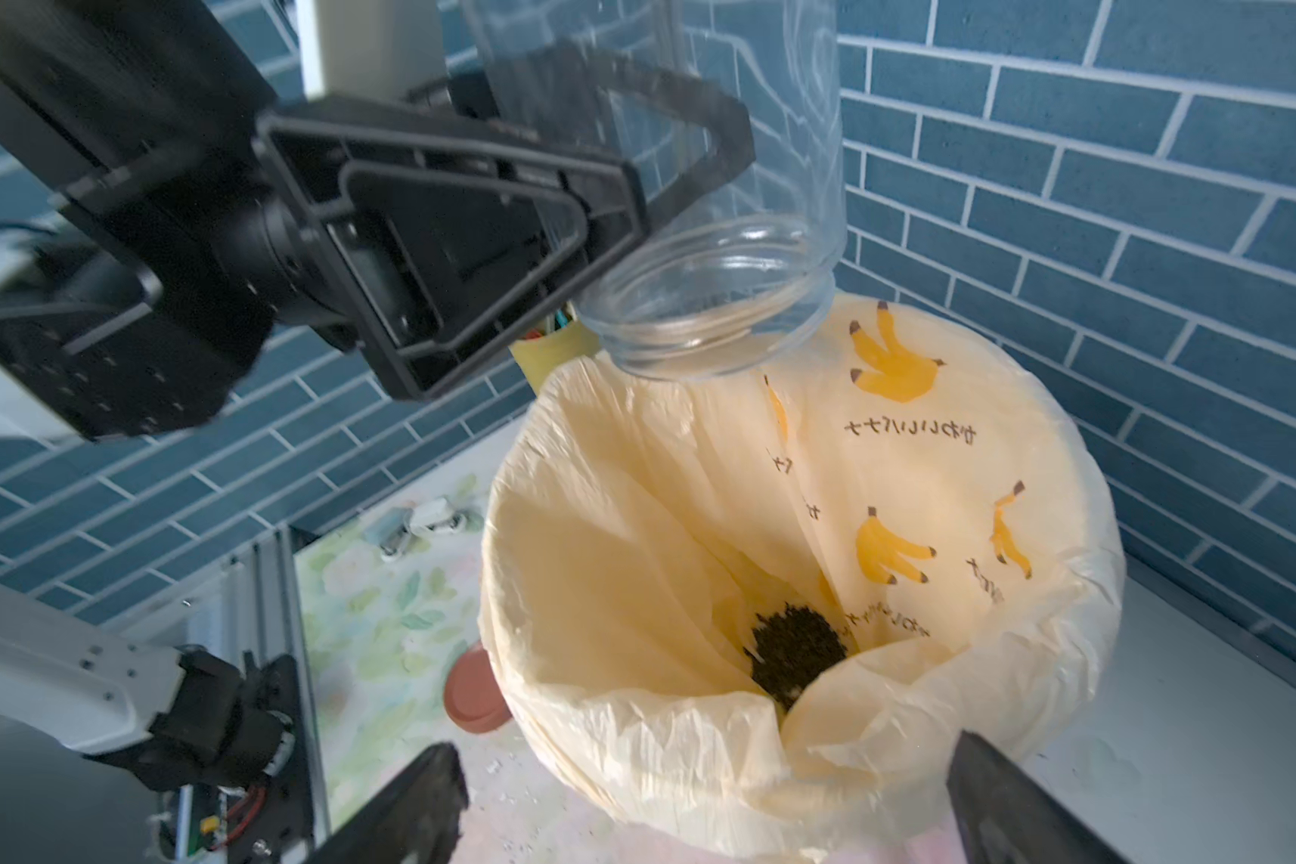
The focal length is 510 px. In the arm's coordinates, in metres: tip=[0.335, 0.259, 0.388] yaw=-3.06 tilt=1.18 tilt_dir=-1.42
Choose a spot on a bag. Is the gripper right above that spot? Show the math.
Bag: pixel (872, 483)
Where the gripper would land: (732, 829)
Error right in the picture ≈ 0.093 m
Error up in the picture ≈ 0.191 m
Picture right, in the arm's axes = (cos(yaw), sin(yaw)) = (cos(-3.06), sin(-3.06)) = (-0.997, -0.082)
Picture up, in the arm's axes = (-sin(yaw), cos(yaw)) = (0.082, -0.997)
Move = error right × picture right + error up × picture up = 0.093 × (-0.997, -0.082) + 0.191 × (0.082, -0.997) = (-0.077, -0.198) m
Goal = tip + move = (0.335, 0.259) + (-0.077, -0.198) = (0.258, 0.061) m
Length of the move = √((-0.077)² + (-0.198)²) = 0.212 m
Lined up (within 0.02 m)? 0.212 ≥ 0.02, so no
